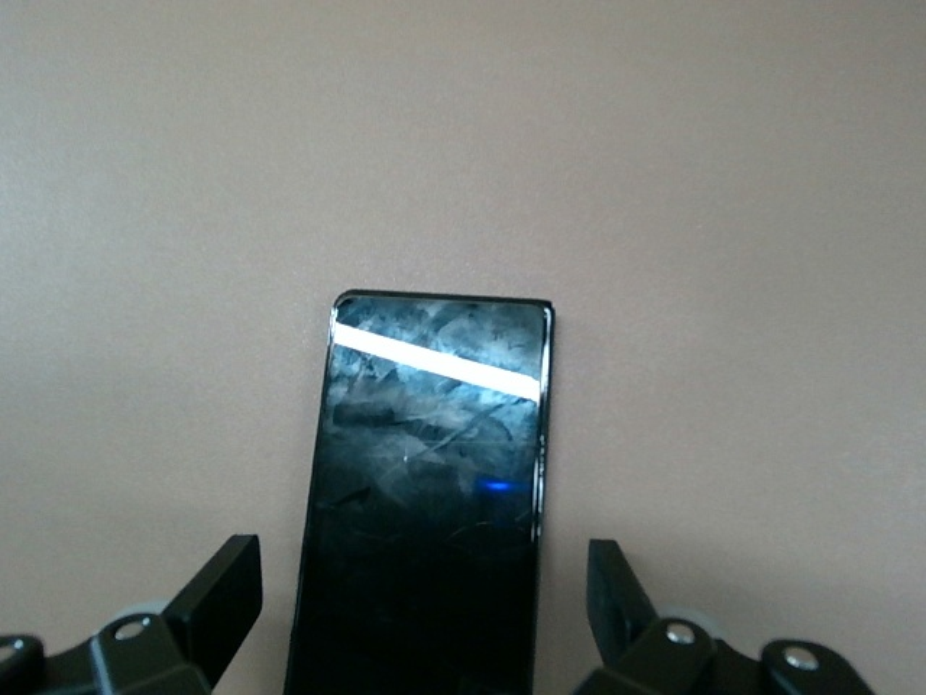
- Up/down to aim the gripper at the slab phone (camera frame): up
